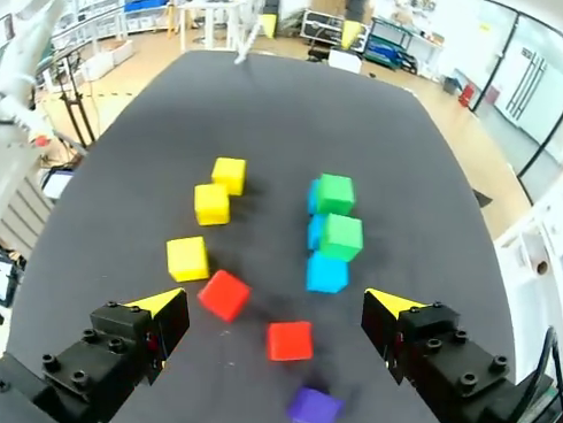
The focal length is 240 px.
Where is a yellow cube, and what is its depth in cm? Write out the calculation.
Position in the image: (229, 170)
Endpoints: (211, 174), (245, 177)
Apparent size = sqrt((245 - 211)^2 + (177 - 174)^2) = 34 px
True size: about 3.6 cm
Depth = focal length * true size / apparent size = 240 * 3.6 / 34 = 25.4 cm
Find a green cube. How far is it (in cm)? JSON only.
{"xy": [341, 241], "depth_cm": 19.1}
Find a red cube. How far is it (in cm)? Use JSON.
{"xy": [224, 295], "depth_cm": 17.9}
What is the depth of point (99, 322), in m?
0.060
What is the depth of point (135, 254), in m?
0.211
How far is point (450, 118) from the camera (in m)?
2.552
